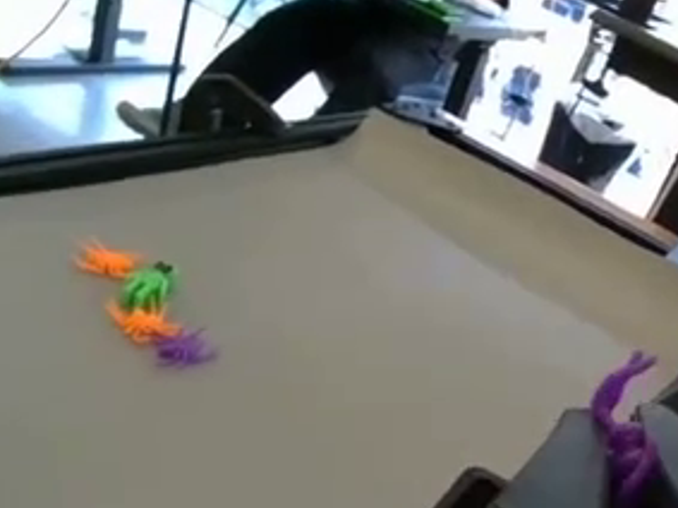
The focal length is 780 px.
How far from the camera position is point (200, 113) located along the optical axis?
645 mm

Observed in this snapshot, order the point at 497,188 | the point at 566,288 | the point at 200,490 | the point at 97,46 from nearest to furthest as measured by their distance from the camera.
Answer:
the point at 200,490 → the point at 566,288 → the point at 497,188 → the point at 97,46

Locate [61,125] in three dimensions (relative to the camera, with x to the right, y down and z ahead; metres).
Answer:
(-0.790, -0.370, 2.537)

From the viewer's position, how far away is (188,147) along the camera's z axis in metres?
0.568

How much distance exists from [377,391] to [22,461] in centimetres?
16.1

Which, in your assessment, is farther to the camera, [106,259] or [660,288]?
[660,288]

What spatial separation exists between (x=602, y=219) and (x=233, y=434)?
46.9cm

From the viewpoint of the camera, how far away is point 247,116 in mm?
634

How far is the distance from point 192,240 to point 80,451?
0.183m

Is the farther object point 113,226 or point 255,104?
point 255,104

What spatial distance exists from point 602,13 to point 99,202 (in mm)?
795

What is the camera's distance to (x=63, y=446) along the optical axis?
1.059 ft

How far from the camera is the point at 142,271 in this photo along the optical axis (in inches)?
17.00

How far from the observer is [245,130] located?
62.3 cm

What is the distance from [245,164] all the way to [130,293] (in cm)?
21.1

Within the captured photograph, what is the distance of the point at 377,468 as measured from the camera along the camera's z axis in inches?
13.84

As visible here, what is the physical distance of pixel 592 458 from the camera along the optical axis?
0.258 ft

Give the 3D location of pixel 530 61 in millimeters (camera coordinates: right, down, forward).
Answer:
(757, -766, 3036)

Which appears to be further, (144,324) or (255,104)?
(255,104)

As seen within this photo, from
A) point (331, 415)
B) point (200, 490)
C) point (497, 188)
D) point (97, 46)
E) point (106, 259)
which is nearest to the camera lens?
point (200, 490)

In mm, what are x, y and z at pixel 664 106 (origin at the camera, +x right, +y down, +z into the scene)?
(446, -207, 1018)

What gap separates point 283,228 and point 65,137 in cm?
210.7

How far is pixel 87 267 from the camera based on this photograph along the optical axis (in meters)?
0.432
